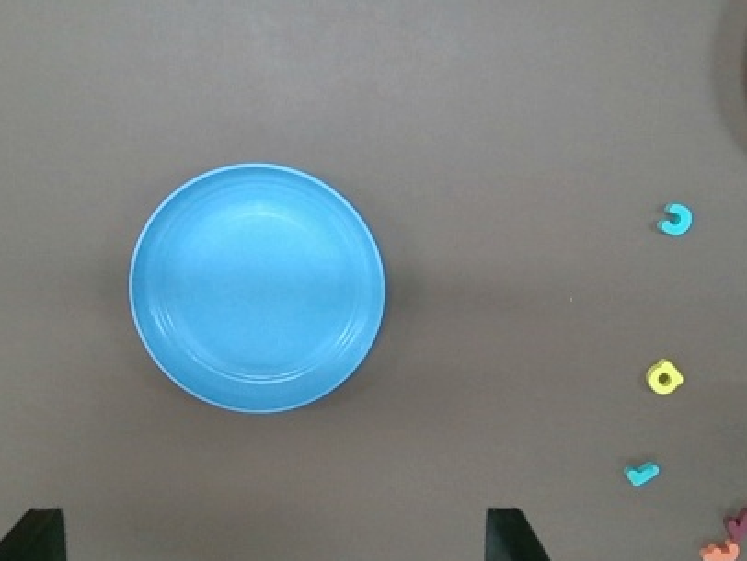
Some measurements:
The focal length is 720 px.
The side of the gripper that the blue plate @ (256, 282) is on is the left.
The forward distance from the fingertips along the gripper's axis to the blue plate is 410 millimeters.
